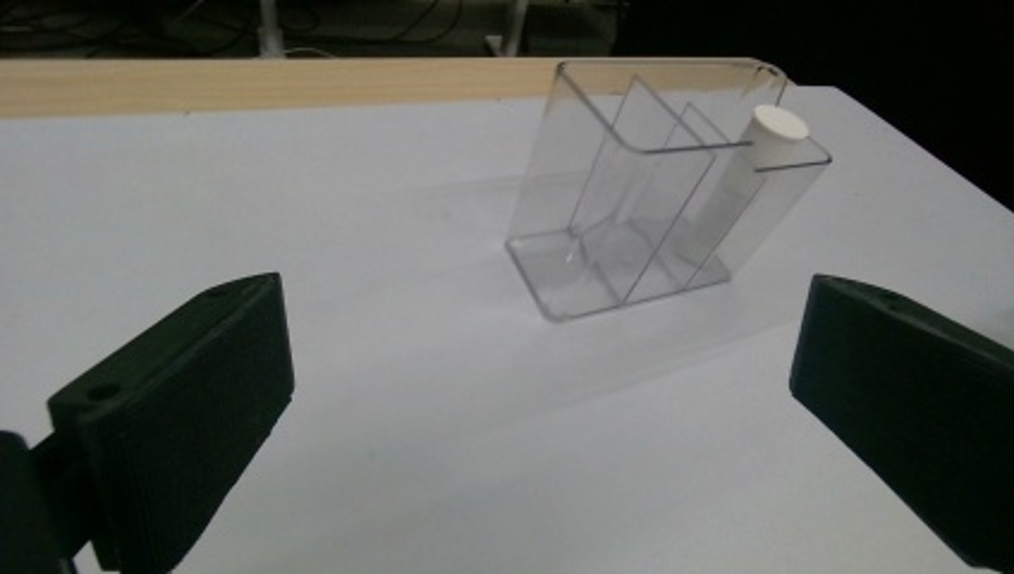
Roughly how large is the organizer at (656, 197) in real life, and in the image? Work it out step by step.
Physical size ≈ 13.4 cm
Edge pixels: (522, 190), (804, 190)
Size in pixels = 804 - 522 = 282 px
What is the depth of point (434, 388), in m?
0.218
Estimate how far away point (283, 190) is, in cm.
27.5
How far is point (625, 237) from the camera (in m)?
0.217
